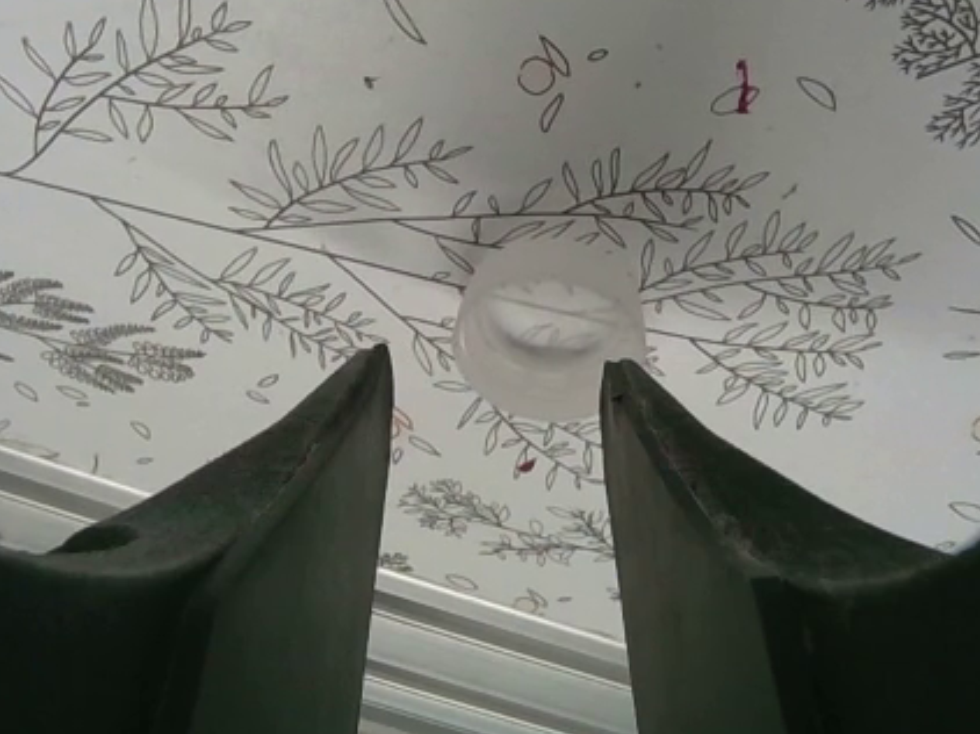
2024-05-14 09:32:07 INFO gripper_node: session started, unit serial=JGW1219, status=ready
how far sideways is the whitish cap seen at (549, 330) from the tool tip 1.0 centimetres right
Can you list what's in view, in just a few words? Two dark gripper fingers, a whitish round object, a leaf-patterned surface, pale metallic-looking rails
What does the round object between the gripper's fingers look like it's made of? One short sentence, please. It looks like it's made of translucent plastic.
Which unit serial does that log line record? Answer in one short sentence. The log line records the unit serial as JGW1219.
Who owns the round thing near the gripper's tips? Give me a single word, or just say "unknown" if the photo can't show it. Unknown
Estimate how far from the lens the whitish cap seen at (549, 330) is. 16.8 centimetres
